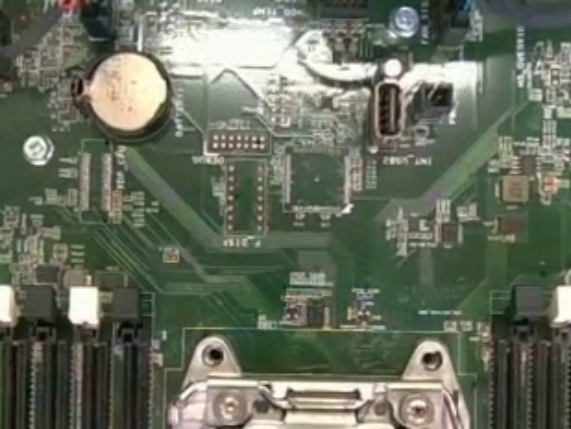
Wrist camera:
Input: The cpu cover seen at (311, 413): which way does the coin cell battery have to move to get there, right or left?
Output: right
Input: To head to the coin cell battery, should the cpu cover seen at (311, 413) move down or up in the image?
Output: up
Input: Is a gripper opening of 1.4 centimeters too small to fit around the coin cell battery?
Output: yes
